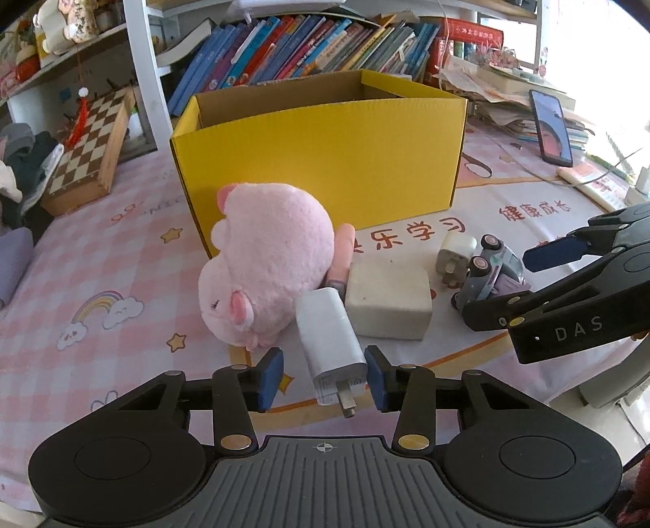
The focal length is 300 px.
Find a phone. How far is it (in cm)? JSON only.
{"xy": [552, 126], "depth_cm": 39.7}
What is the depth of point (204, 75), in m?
0.504
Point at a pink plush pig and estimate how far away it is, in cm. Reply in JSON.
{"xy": [267, 260], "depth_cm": 16.6}
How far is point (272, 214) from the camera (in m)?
0.174
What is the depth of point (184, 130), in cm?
19.9
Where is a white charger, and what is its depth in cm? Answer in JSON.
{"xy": [329, 345], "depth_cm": 14.3}
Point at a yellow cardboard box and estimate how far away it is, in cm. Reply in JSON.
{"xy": [320, 162], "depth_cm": 21.2}
